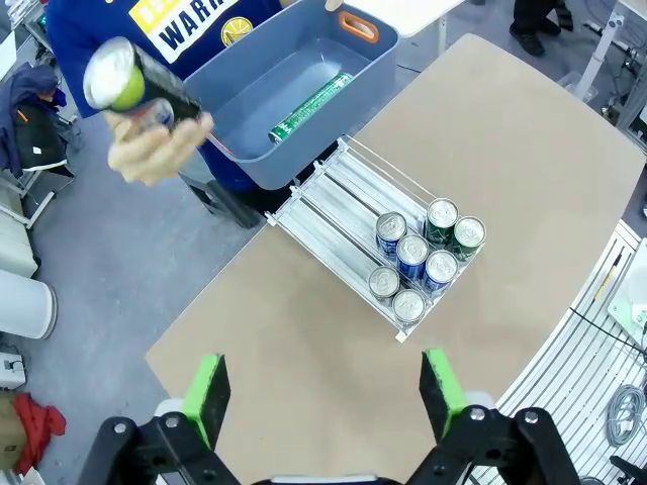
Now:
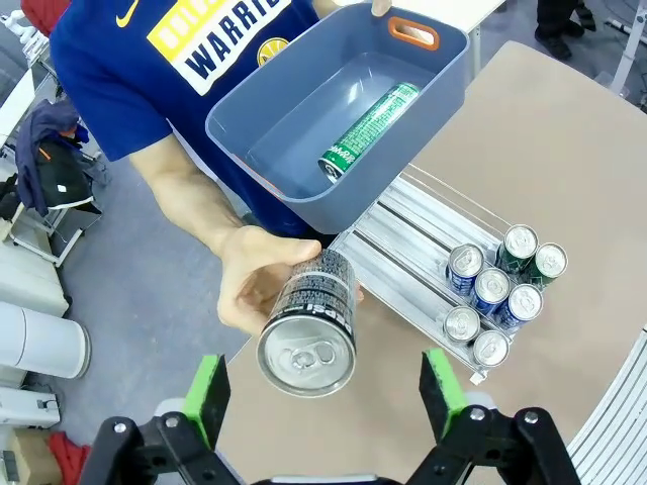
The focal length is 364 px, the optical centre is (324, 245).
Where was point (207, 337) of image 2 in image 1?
[169, 301]
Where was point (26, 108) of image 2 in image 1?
[7, 70]
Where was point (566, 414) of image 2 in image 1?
[488, 379]
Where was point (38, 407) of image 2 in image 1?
[5, 368]
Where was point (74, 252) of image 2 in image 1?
[45, 214]
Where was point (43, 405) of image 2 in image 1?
[10, 366]
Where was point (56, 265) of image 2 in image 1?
[26, 226]
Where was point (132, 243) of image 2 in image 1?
[102, 206]
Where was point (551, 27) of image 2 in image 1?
[526, 24]
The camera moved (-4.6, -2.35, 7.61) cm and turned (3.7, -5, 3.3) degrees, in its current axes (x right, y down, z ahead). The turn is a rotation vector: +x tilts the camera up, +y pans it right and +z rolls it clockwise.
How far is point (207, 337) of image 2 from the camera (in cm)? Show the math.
Same point in image 1: (169, 301)
Lens distortion: too large to triangulate
Depth: about 174.0 cm
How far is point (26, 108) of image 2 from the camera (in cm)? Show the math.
Same point in image 1: (7, 70)
Lens distortion: too large to triangulate
Depth: about 186.6 cm
